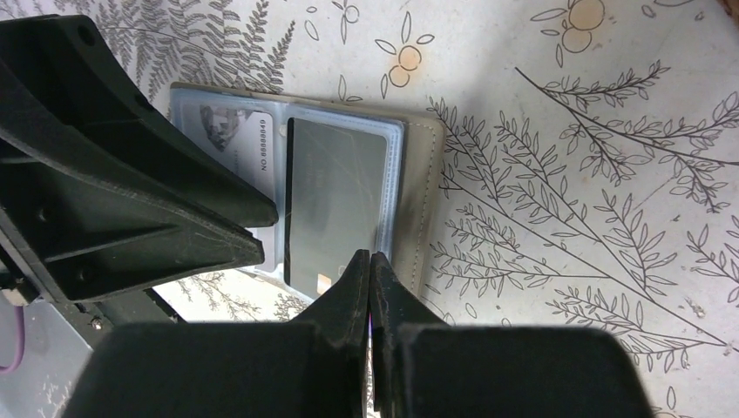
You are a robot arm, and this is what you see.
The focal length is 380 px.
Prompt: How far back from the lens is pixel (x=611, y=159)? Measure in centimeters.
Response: 12.6 cm

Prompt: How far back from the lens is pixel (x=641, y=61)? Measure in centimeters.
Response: 11.5 cm

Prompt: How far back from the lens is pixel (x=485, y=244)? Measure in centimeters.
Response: 15.4 cm

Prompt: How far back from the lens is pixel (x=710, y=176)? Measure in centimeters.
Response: 11.5 cm

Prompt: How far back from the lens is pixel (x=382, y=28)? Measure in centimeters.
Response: 15.0 cm

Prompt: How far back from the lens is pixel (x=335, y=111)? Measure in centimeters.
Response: 15.4 cm

